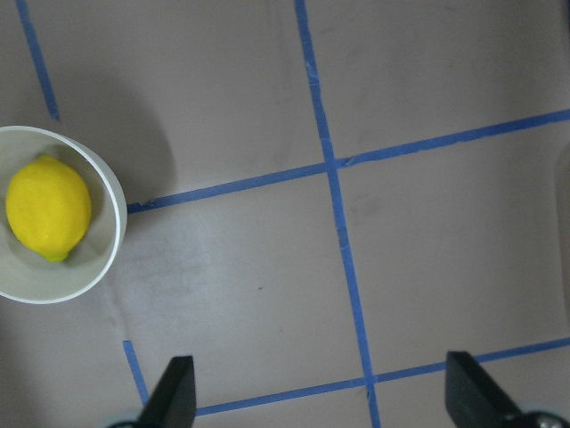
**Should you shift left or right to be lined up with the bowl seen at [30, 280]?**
Left.

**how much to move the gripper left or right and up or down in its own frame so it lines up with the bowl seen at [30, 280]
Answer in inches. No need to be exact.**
Left: 10in; down: 1in.

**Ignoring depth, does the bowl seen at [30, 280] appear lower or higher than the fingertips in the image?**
Higher.

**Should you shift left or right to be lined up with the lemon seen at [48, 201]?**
Left.

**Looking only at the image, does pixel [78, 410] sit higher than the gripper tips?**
No.

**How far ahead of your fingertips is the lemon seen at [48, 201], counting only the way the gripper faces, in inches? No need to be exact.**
8in.

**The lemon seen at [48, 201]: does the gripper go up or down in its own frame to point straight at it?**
Up.

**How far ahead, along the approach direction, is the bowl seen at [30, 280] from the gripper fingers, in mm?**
210mm.

